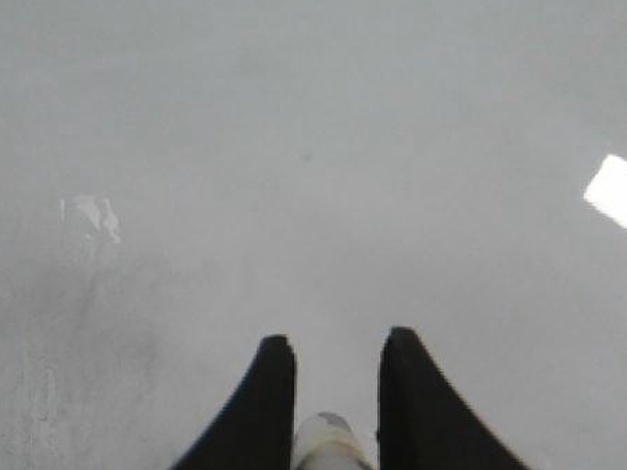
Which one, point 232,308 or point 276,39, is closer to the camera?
point 232,308

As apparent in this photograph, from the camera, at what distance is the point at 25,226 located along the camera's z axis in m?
0.290

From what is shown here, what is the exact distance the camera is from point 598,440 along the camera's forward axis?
0.211 metres

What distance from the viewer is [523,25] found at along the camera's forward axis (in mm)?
259

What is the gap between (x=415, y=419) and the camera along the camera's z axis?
0.085 metres

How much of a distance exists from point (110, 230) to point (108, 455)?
8.6cm

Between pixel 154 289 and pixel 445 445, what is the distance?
0.661 feet

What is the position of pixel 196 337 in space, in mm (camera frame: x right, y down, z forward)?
(-43, 38, 255)

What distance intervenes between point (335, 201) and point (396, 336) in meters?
0.149

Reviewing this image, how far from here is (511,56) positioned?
25.6 centimetres

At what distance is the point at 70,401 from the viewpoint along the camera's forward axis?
26.0 cm

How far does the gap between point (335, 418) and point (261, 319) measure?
45mm

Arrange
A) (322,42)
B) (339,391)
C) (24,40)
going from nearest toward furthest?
1. (339,391)
2. (322,42)
3. (24,40)

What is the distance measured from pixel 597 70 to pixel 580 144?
3.0 centimetres

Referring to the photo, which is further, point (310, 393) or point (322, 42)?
point (322, 42)

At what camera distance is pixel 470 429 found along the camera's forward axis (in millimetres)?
84

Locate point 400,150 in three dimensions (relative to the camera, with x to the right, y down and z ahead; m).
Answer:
(0.033, -0.032, 0.257)

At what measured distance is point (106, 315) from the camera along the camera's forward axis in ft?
0.879

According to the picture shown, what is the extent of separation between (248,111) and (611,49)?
0.466ft

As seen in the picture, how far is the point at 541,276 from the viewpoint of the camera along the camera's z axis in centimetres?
23.0

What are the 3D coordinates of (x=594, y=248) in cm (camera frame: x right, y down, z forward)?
(9.4, 0.5, 22.8)

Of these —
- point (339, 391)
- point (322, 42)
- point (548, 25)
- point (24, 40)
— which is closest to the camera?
point (339, 391)

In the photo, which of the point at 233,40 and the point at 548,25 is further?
the point at 233,40
